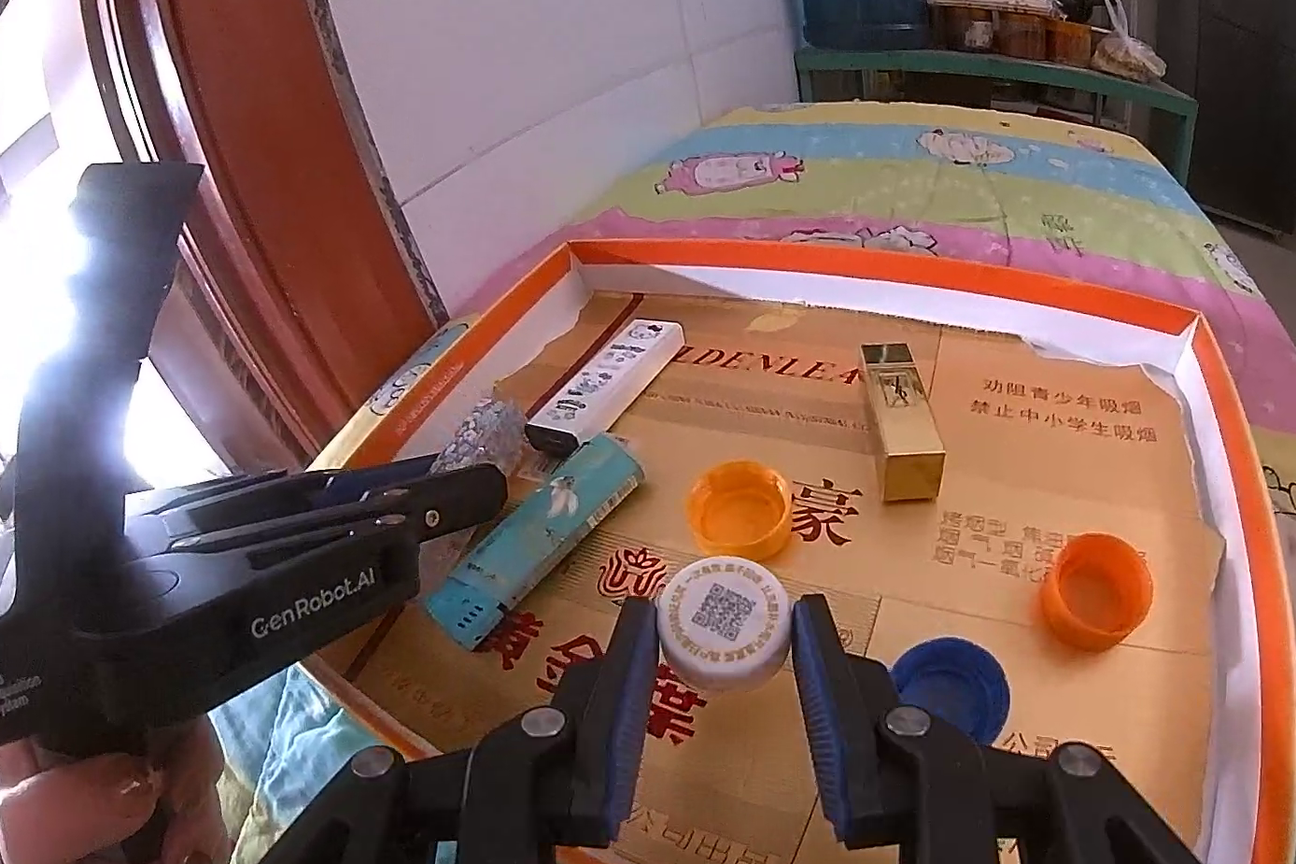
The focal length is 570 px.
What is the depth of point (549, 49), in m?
0.344
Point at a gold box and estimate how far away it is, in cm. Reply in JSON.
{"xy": [912, 454], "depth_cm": 15.4}
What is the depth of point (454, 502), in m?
0.157
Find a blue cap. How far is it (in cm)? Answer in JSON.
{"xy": [949, 677], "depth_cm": 12.3}
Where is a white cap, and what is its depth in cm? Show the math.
Location: (721, 614)
Endpoints: (720, 556), (727, 690)
Span in the image = sqrt((727 - 720)**2 + (690 - 556)**2) = 134 px
Physical span ~ 3.0 cm
Depth = focal length * physical span / span in the image = 570 * 3.0 / 134 = 12.8 cm
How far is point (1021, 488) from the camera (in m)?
0.163
